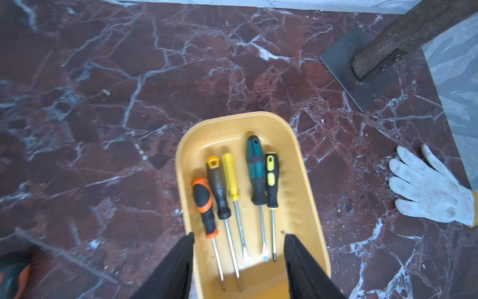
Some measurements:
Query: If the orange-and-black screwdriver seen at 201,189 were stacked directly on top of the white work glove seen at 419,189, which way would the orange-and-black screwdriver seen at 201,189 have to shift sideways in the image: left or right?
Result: right
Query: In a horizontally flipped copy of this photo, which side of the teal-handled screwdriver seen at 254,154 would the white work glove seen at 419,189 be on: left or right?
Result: left
